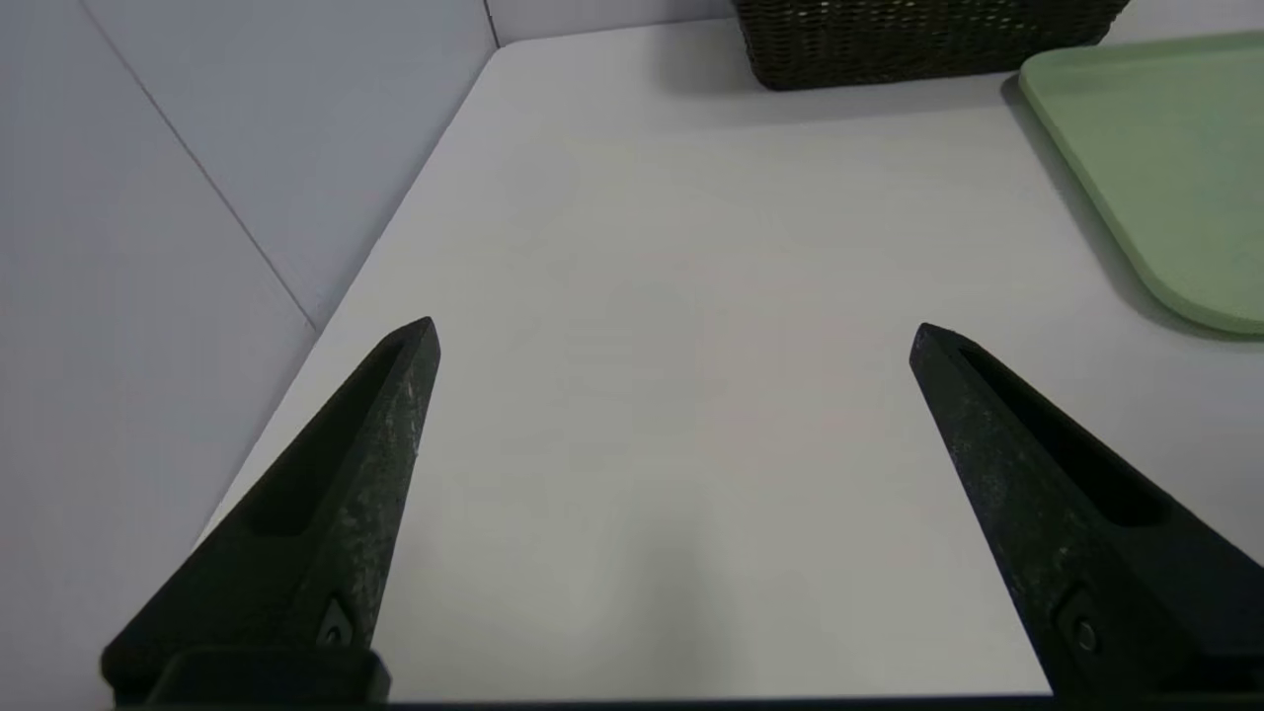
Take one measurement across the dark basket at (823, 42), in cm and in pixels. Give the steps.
Physical size: about 22.8 cm
Edge pixels: (747, 44), (1084, 44)
Apparent size = 1084 - 747 = 337 px
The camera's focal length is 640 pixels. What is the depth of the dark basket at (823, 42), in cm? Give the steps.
Depth = focal length * physical size / apparent size = 640 * 22.8 / 337 = 43.3 cm
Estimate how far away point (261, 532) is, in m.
0.075
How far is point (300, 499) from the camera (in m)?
0.080
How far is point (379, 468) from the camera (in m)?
0.091
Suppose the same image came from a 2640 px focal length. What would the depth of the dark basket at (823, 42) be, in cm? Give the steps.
Depth = focal length * physical size / apparent size = 2640 * 22.8 / 337 = 178.6 cm
